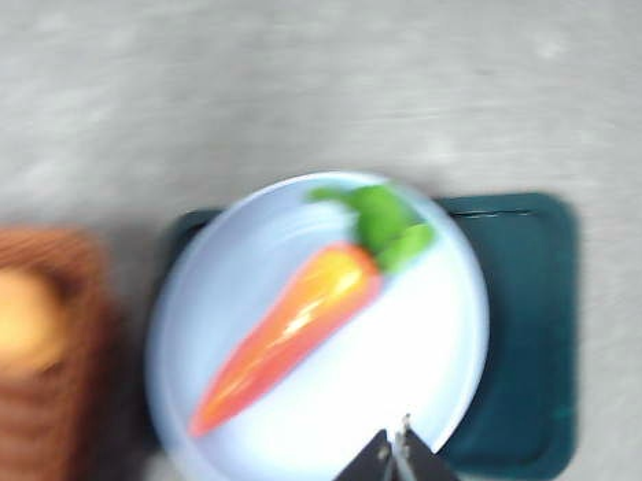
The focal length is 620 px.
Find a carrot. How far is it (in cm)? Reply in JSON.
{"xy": [336, 282], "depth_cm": 32.5}
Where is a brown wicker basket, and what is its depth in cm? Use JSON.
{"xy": [29, 424], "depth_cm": 40.7}
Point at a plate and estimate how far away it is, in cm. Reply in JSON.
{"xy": [409, 354], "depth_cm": 34.1}
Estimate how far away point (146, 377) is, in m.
0.39
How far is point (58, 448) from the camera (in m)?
0.33
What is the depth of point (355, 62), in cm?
40.6
